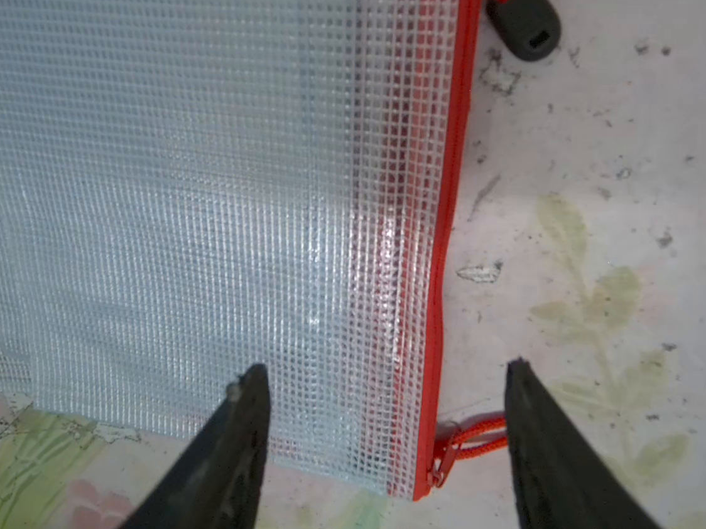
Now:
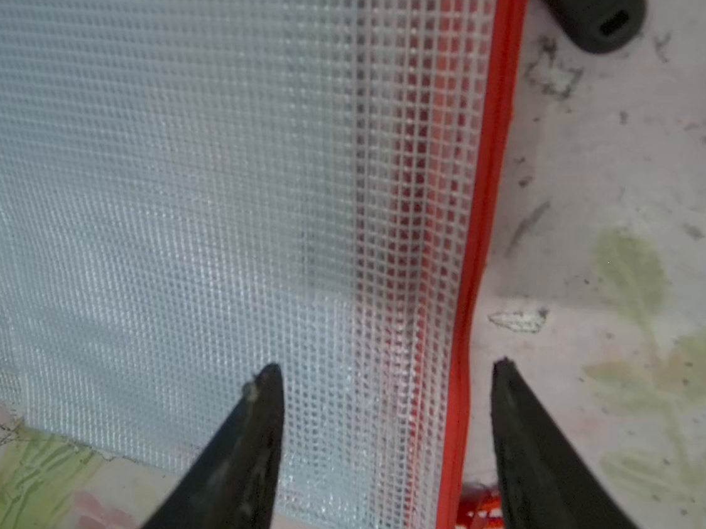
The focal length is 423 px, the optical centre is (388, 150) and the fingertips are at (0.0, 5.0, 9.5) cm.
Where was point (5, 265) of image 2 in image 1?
[25, 254]
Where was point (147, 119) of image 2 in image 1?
[176, 116]
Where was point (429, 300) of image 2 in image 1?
[410, 253]
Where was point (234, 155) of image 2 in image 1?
[251, 144]
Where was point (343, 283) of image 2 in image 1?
[341, 246]
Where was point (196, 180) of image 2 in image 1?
[216, 166]
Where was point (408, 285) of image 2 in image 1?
[394, 242]
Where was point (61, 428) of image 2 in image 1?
[70, 408]
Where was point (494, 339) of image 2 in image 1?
[461, 290]
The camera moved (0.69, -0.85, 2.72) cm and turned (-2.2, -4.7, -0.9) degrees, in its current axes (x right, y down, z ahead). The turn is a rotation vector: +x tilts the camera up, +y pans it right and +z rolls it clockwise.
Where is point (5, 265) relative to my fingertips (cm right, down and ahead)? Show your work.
Same point in image 1: (25, 254)
Lens distortion: small
With the camera's turn undone = (25, 254) rotated by (2.2, 4.7, 0.9) degrees = (83, 226)
Shift in x = 83 - 5 = 78 px
Pixels from centre = 83 - 388 = -305 px
Depth = (focal length * move right - pixels from centre * move ahead) / shift = (423 * 0.69 - (-305) * 2.72) / 78 = (291.87 - (-829.6)) / 78 = 1121.47 / 78 = 14.4 cm
Right of the camera ≈ -13.1 cm
Down from the camera ≈ 3.7 cm
Offset = (right, down, depth) - fingertips = (-13.1, 3.7, 14.4) - (0.0, 5.0, 9.5) = (-13.1, -1.3, 4.9) cm
Would the fingertips close on that exact spot? no
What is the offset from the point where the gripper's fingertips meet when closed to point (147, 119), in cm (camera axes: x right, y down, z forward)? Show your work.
Same point in image 1: (176, 116)
Lens distortion: small
With the camera's turn undone = (176, 116) rotated by (2.2, 4.7, 0.9) degrees = (218, 98)
Shift in x = 218 - 147 = 71 px
Pixels from centre = 218 - 388 = -170 px
Depth = (focal length * move right - pixels from centre * move ahead) / shift = (423 * 0.69 - (-170) * 2.72) / 71 = (291.87 - (-462.4)) / 71 = 754.27 / 71 = 10.6 cm
Right of the camera = (x - centre x) * depth / focal length = (147 - 388) * 10.6 / 423 = -6.0 cm
Down from the camera = (y - centre y) * depth / focal length = (119 - 150) * 10.6 / 423 = -0.8 cm
Offset = (right, down, depth) - fingertips = (-6.0, -0.8, 10.6) - (0.0, 5.0, 9.5) = (-6.0, -5.8, 1.1) cm
Would the fingertips close on that exact spot? no
